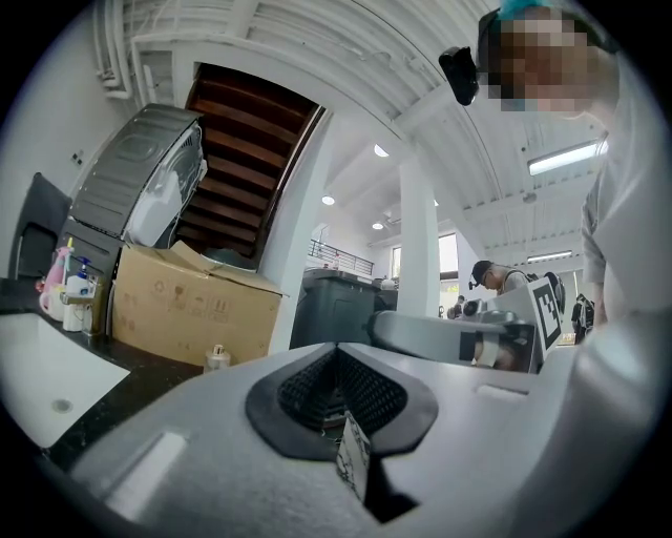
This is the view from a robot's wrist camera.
Does pixel (429, 208) appear closer to the camera than pixel (476, 212) in this picture? Return a boolean. True
From where this photo was taken, how far away is pixel (192, 318)? 34 cm.
Say the depth of pixel (360, 143). 332 cm.
